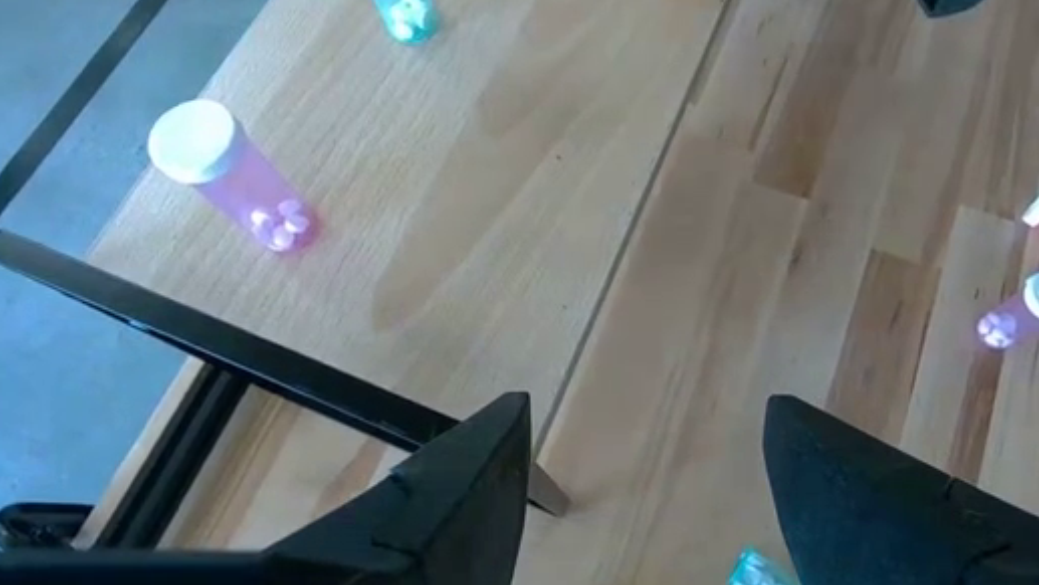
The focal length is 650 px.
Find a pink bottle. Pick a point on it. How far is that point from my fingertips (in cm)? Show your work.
Where the fingertips would meet: at (661, 427), depth ~ 11.0 cm
Pink bottle: at (205, 155), depth ~ 19.1 cm
Forward = object depth - fingertip depth = 19.1 - 11.0 = 8.1 cm
Right of the fingertips ~ -12.7 cm
Down from the fingertips ~ -6.6 cm
Distance = sqrt(forward**2 + right**2 + down**2) = sqrt(8.1**2 + (-12.7)**2 + (-6.6)**2) = 16.4 cm
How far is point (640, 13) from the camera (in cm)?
28.2
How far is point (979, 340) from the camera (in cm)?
37.8
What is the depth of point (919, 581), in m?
0.066
